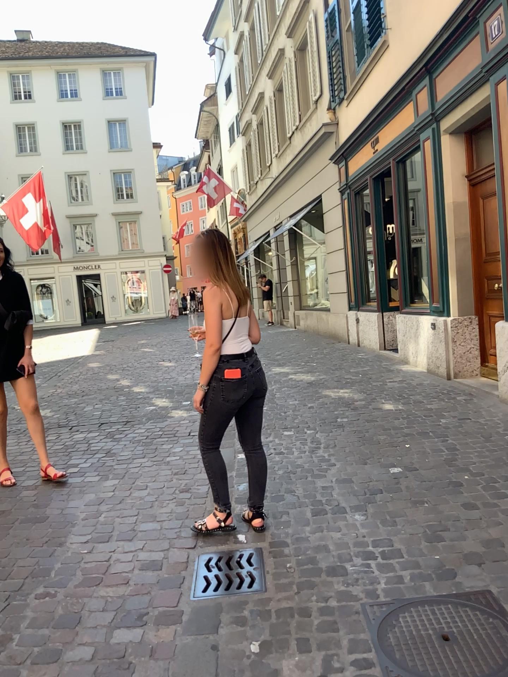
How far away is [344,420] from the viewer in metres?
4.89

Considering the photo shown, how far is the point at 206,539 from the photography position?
285 centimetres

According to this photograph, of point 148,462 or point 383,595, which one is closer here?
point 383,595

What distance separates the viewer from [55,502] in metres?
3.49

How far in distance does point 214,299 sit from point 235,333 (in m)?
0.21

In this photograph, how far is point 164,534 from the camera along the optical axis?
294 cm

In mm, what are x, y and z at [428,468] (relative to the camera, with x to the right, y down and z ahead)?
(1102, 836, 3578)

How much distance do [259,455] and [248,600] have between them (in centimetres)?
79

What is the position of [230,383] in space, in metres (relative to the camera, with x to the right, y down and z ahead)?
(-0.12, 0.23, 2.78)

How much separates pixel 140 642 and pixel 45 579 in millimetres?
725

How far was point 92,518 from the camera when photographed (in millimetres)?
3209

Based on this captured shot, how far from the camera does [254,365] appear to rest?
2879 millimetres

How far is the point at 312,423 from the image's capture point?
16.1 feet

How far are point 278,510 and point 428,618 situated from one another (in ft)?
3.94

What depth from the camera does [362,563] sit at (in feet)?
8.20

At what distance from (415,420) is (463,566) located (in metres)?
2.33

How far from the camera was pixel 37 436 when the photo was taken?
385cm

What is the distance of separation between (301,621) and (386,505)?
1.11 meters

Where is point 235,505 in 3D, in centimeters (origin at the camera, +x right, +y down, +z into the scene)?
(-11, 97, 323)
